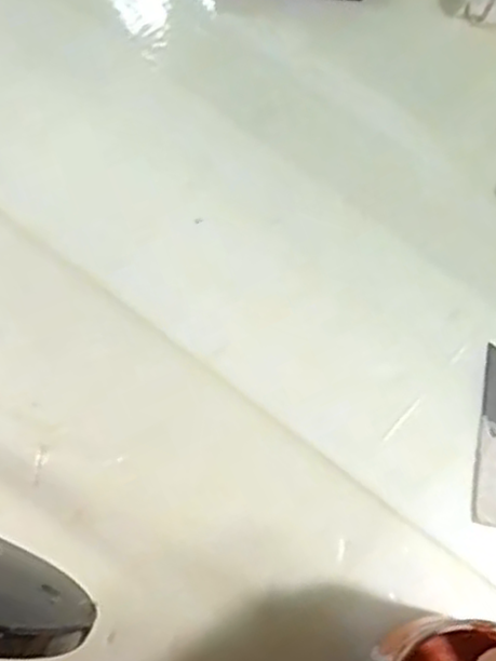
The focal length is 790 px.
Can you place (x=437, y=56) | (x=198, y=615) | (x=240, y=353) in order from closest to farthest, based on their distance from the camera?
1. (x=198, y=615)
2. (x=240, y=353)
3. (x=437, y=56)

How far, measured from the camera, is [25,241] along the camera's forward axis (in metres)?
0.482

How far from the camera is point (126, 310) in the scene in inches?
18.47

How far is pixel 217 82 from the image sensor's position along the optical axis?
50.7 cm

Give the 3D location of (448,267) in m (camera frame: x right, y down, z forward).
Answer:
(0.120, -0.038, 0.478)

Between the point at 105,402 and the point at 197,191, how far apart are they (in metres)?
0.141

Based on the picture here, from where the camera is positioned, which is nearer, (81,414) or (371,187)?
(81,414)

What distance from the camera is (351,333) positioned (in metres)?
0.464

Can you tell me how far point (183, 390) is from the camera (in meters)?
0.454

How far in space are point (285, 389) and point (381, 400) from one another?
0.055 meters

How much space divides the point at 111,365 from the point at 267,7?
0.850 ft

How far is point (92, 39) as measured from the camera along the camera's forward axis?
0.517 meters

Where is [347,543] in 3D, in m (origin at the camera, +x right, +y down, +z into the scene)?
(0.054, 0.116, 0.426)

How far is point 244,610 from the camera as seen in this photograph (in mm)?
419

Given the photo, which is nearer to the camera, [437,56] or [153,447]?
[153,447]

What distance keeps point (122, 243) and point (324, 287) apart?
0.124 metres

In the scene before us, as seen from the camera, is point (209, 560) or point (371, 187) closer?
point (209, 560)

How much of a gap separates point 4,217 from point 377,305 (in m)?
0.232

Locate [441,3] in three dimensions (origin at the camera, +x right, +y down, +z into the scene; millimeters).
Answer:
(128, -216, 535)

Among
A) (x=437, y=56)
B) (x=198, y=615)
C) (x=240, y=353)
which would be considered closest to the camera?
(x=198, y=615)

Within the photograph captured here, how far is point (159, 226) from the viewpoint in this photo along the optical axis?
19.00 inches

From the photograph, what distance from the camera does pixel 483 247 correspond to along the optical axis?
19.01 inches

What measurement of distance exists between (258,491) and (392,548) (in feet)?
0.259
